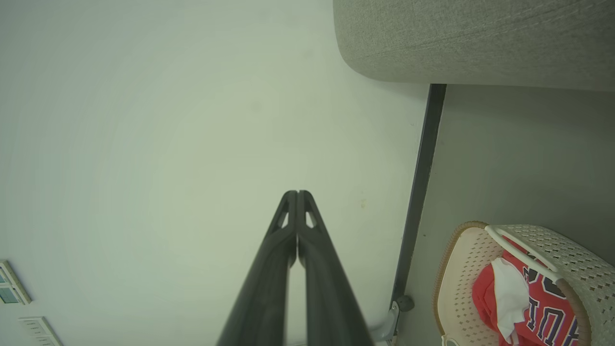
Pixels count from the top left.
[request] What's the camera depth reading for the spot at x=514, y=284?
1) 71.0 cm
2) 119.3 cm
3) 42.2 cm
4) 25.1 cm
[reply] 3
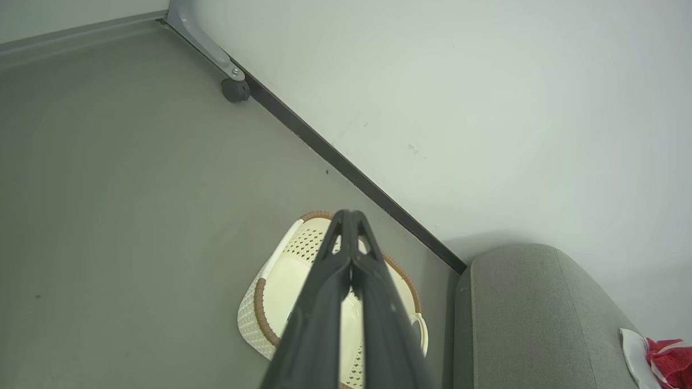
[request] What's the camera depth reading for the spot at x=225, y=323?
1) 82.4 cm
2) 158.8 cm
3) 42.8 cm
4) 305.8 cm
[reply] 3
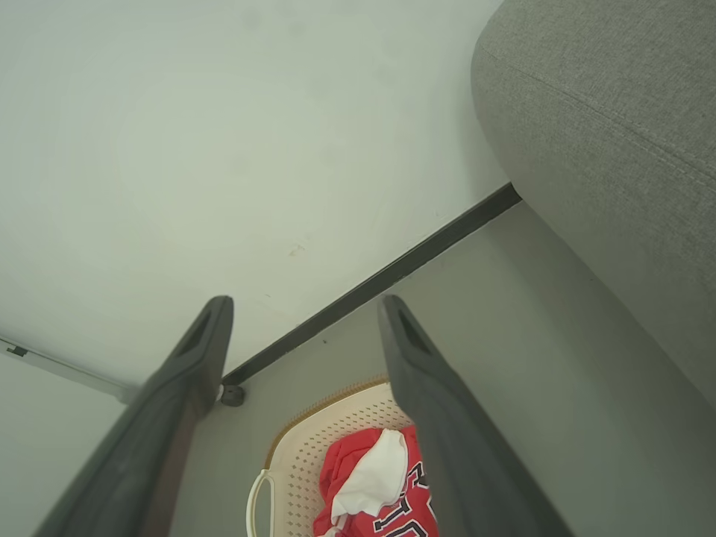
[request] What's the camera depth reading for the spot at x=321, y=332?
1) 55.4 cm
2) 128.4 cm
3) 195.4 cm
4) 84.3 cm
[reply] 4
